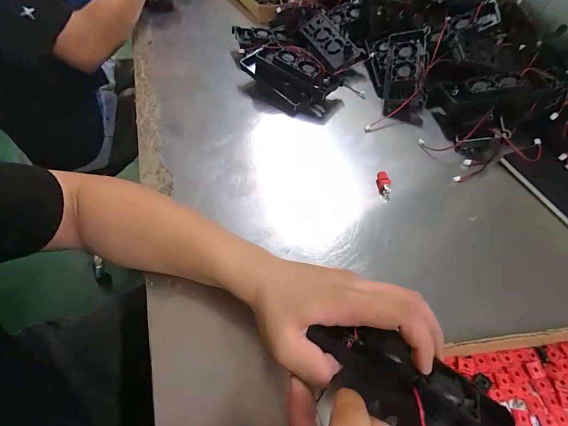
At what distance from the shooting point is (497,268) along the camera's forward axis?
0.486 m

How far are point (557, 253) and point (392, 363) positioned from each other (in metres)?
0.367

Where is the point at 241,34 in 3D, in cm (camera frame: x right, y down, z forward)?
(-8.5, -35.7, 64.1)

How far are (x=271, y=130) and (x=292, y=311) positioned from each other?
0.345 meters

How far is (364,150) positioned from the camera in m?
0.493

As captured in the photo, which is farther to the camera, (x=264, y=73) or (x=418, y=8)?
(x=418, y=8)

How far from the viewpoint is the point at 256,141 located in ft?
1.641

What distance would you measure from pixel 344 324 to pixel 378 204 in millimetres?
282

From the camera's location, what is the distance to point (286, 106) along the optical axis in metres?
0.547

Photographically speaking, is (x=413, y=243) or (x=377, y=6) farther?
(x=377, y=6)

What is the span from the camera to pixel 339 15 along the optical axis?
65.2 cm

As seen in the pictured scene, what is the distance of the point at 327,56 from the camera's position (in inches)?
24.44

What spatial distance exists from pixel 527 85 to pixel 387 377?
0.498 m

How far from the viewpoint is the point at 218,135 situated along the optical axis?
501 mm

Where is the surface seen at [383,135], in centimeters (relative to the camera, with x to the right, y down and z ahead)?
(16.0, -12.5, 51.6)

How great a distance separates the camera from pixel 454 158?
480mm

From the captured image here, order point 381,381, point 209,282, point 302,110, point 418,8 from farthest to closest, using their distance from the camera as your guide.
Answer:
point 418,8, point 302,110, point 209,282, point 381,381

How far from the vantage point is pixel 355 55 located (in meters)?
0.608

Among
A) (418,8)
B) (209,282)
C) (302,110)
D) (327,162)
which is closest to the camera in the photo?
(209,282)

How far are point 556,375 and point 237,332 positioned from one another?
31.5cm

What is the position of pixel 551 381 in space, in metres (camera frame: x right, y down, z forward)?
(0.246, 0.155, 0.295)

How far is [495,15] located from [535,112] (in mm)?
173

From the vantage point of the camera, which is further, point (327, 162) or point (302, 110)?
point (302, 110)
